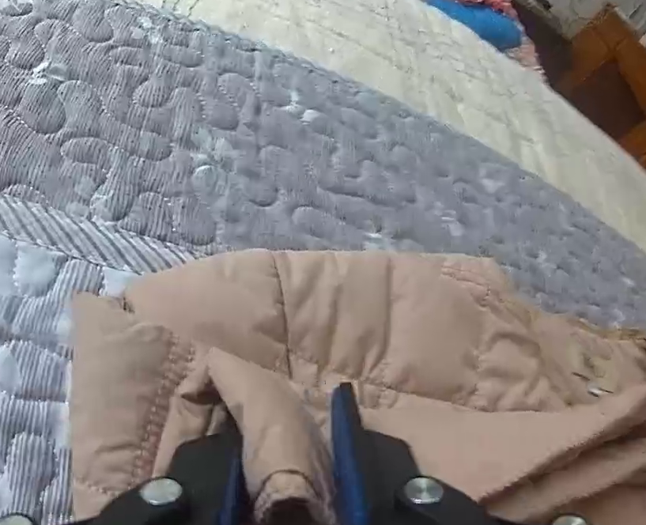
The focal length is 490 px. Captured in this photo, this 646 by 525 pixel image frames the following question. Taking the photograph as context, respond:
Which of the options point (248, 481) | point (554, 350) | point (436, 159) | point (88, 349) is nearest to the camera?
point (248, 481)

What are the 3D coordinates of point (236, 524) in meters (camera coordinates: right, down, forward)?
(-0.015, 0.047, 0.078)

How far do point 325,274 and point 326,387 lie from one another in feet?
0.133

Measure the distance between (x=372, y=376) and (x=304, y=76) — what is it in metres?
0.179

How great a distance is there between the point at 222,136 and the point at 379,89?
12.9 centimetres

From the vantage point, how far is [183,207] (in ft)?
0.618

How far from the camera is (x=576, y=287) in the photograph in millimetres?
306

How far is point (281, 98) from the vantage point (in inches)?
9.72

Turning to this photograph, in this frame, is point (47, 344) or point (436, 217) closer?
point (47, 344)

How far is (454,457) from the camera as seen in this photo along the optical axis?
146mm

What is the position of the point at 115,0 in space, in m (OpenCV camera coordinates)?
(-0.113, -0.149, 0.227)

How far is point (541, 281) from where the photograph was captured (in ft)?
0.934

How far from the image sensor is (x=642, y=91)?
1935 mm

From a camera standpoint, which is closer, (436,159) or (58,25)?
(58,25)

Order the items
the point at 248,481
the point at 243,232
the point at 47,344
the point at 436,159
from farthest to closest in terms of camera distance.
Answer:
the point at 436,159
the point at 243,232
the point at 47,344
the point at 248,481

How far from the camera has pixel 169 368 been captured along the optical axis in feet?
0.408

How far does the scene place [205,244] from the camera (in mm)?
186

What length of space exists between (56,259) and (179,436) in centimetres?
8.2

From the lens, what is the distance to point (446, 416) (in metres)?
0.167

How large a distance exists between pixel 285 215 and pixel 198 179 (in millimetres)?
41

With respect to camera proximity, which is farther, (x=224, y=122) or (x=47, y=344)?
(x=224, y=122)

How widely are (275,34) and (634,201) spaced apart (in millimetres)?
432

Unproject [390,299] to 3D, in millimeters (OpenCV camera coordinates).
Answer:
(26, 14, 185)
